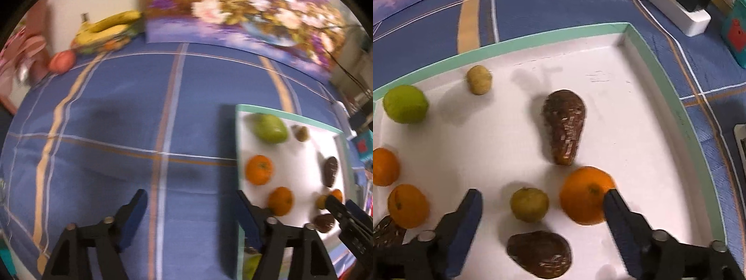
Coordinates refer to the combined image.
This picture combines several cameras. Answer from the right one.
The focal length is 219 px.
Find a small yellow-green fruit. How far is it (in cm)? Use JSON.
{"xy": [529, 204], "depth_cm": 13.7}
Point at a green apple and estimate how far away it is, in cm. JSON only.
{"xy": [406, 104], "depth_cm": 16.9}
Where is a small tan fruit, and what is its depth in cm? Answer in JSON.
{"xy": [479, 79], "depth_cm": 18.4}
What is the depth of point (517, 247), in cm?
12.7
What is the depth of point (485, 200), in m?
0.161
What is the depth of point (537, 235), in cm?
12.6
